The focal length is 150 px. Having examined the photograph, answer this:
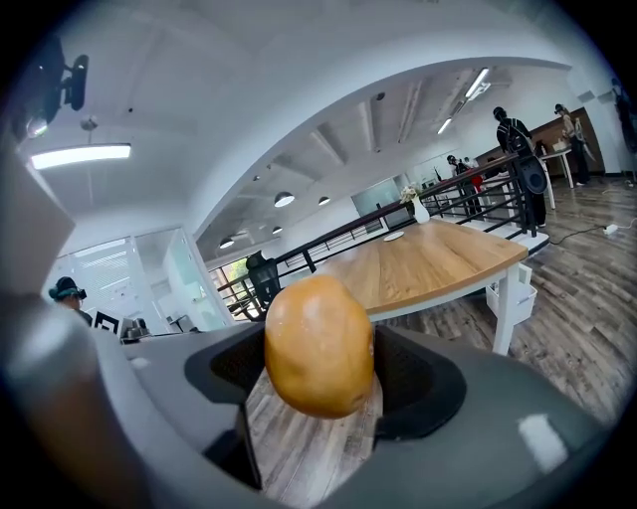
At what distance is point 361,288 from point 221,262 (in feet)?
21.934

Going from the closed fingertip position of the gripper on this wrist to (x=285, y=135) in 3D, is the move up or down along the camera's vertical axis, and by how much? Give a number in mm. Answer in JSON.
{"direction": "up", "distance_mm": 1375}

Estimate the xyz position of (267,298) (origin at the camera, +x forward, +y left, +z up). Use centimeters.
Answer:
(179.9, 67.2, -56.9)

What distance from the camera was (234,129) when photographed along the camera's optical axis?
163.6cm

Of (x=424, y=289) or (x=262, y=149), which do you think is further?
(x=262, y=149)

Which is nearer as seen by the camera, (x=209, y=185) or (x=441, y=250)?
(x=441, y=250)

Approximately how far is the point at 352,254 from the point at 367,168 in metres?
6.593

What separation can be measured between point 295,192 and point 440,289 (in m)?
7.463

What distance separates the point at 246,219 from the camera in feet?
21.953

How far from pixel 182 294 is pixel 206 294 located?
1432 mm

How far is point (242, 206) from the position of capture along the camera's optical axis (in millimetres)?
5732

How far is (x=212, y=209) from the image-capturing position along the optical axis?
2127 mm

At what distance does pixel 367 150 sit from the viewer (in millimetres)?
5633

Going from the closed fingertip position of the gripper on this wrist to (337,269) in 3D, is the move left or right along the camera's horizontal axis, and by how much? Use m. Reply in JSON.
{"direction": "right", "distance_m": 0.122}

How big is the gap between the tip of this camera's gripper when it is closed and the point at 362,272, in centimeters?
66.9

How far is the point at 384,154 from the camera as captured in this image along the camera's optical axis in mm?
5641

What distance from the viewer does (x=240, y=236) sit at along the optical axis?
5836mm

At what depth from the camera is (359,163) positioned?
20.128ft

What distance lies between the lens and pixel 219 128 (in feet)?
5.463

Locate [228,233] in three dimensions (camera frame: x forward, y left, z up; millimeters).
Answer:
(6028, 4068, 911)

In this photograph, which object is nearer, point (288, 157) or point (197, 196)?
point (197, 196)

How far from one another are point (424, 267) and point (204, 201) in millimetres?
3114

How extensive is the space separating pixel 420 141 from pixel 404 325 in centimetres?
733.7

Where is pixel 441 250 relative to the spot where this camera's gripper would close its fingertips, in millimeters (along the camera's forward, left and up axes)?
(411, -498, 68)

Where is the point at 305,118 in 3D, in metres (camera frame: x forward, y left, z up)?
(1.287, 0.165, 1.443)

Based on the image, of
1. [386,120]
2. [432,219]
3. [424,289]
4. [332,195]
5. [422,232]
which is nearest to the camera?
[424,289]

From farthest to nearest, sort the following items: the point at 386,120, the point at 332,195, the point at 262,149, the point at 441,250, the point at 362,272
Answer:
the point at 332,195, the point at 386,120, the point at 262,149, the point at 362,272, the point at 441,250
